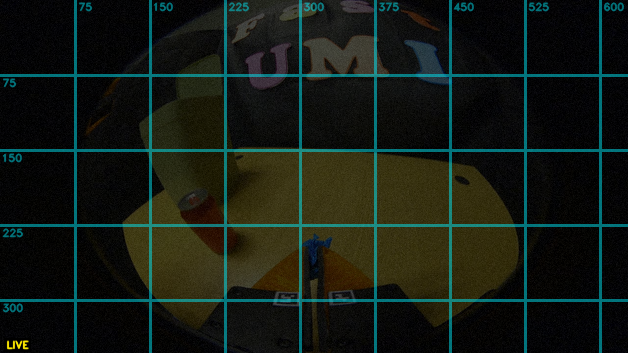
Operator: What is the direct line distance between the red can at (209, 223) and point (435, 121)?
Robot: Approximately 31.1in.
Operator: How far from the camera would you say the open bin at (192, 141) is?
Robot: 9.3in or so.
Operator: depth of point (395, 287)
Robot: Approximately 2.5in.
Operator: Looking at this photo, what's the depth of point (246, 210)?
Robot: Close to 12.1in.
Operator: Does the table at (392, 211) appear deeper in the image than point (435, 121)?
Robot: nope
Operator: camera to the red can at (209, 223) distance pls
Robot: I'd say 7.2in.
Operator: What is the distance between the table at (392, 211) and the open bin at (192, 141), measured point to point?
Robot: About 15.9in.
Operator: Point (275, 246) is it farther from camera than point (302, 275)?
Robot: yep
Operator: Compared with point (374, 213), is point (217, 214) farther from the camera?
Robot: nope
